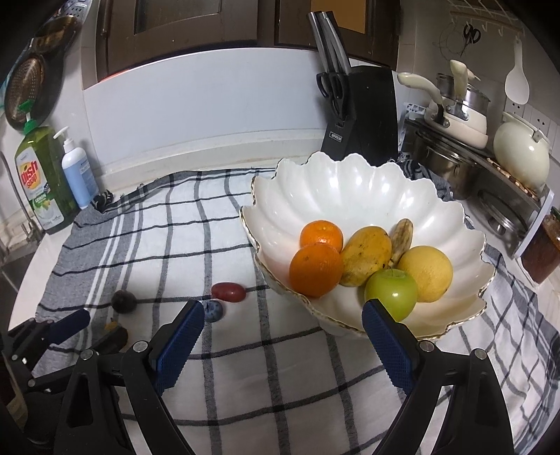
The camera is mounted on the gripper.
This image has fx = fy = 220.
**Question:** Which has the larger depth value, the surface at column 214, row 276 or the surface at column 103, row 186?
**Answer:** I'd go with the surface at column 103, row 186.

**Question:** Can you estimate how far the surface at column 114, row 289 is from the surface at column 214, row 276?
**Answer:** roughly 5 in

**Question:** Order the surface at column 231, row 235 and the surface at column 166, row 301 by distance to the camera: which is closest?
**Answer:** The surface at column 166, row 301.

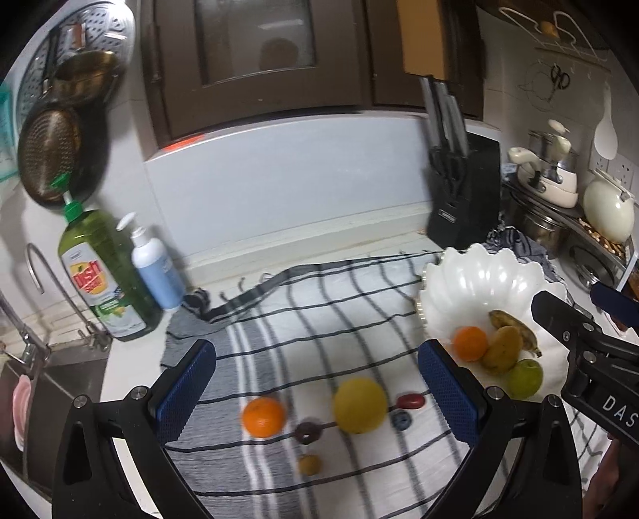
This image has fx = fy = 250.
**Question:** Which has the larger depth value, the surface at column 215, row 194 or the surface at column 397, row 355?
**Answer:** I'd go with the surface at column 215, row 194.

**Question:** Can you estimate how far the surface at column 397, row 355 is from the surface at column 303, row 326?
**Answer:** roughly 5 in

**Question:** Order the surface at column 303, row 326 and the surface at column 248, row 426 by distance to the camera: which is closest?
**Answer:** The surface at column 248, row 426.

